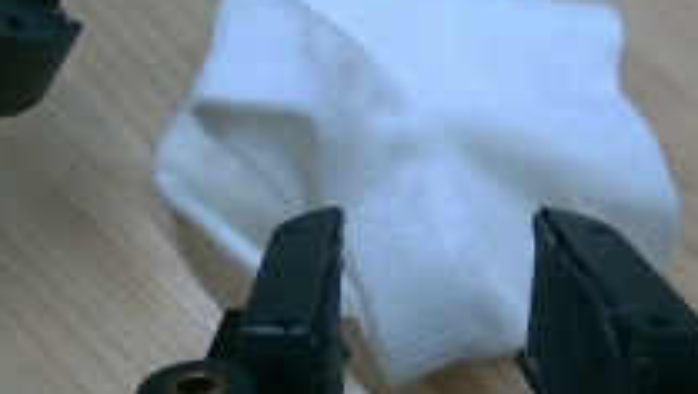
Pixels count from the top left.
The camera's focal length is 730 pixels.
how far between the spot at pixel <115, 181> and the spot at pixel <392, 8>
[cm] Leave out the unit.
7.1
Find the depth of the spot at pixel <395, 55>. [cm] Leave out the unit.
13.8
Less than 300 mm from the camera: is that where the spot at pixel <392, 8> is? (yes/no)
Yes.
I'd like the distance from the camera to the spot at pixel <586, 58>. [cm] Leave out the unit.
14.2
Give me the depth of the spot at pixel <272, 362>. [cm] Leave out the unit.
7.2
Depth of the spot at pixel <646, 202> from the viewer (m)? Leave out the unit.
0.127
